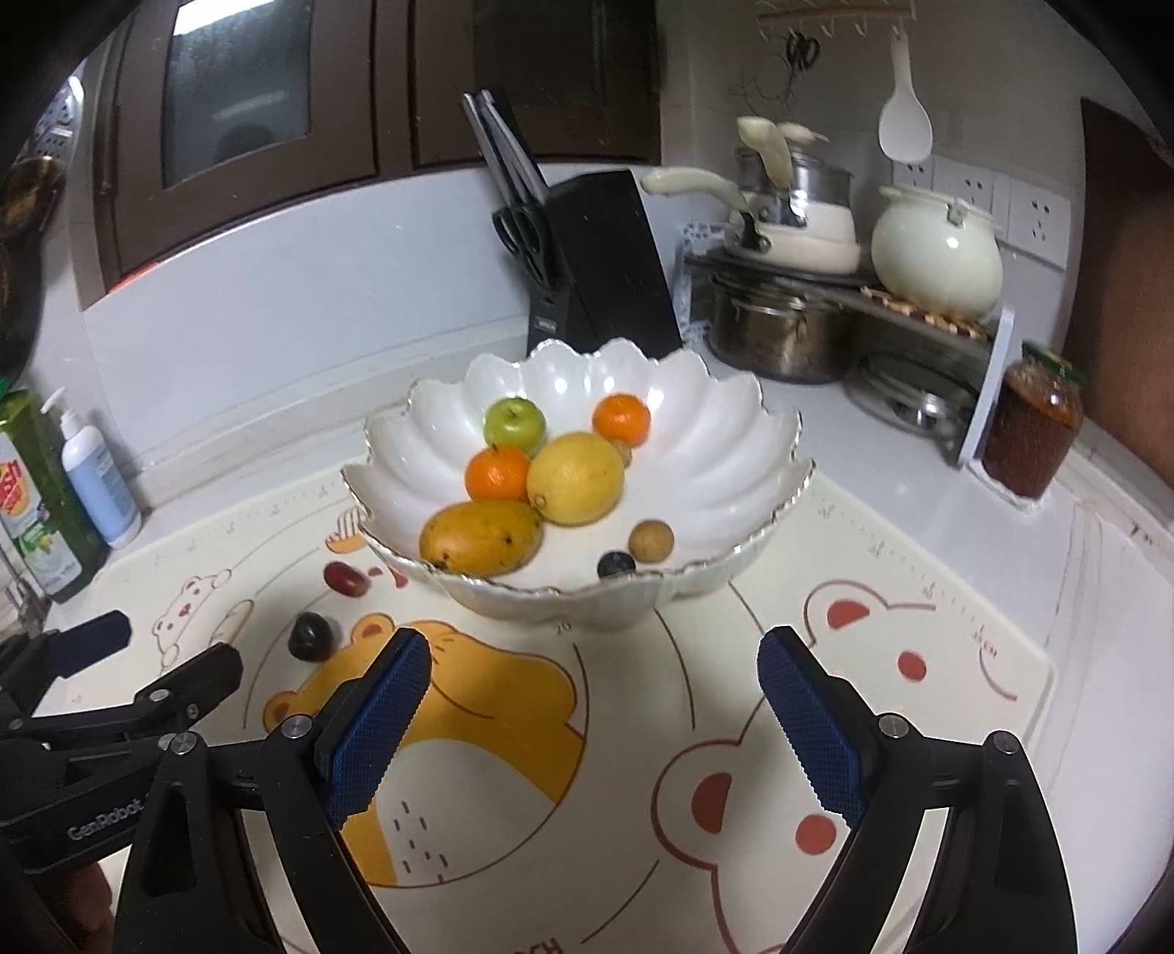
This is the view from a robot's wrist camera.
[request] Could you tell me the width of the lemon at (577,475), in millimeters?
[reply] 59 millimeters
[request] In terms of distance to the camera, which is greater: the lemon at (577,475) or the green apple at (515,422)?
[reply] The green apple
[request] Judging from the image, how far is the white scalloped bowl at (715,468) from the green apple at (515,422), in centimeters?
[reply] 14.9 centimeters
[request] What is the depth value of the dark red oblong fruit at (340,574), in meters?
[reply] 0.247 meters
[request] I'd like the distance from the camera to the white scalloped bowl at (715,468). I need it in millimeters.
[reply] 319 millimeters
